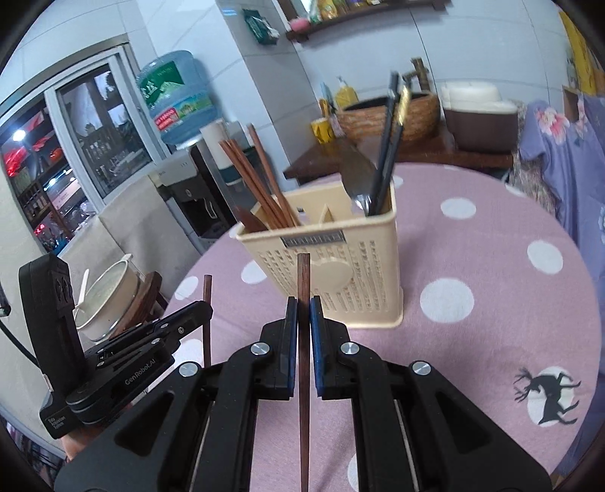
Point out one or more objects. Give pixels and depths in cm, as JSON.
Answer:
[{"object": "metal spoon", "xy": [359, 182], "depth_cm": 20.2}, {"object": "basket", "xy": [340, 273], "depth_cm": 20.2}]

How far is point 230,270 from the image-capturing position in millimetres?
457

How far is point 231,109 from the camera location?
81.8 centimetres

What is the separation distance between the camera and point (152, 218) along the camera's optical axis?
2.903ft

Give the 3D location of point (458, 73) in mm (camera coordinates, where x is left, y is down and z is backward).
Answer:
(-647, -710, -606)

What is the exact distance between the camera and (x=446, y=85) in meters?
0.453

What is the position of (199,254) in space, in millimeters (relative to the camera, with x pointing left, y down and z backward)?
(534, 55, -1111)

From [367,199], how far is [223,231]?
3.009 feet

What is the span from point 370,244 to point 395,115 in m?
0.111

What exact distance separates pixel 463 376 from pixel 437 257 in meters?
0.176

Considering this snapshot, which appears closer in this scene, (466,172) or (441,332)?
(441,332)

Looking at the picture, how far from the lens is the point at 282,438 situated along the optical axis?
18.0cm

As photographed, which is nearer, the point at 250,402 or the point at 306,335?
the point at 250,402

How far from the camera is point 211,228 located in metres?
1.047

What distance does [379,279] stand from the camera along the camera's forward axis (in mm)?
197

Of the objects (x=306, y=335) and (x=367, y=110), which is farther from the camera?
(x=367, y=110)

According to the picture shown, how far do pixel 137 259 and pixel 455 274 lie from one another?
108.5 centimetres

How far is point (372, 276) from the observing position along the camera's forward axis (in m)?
0.195
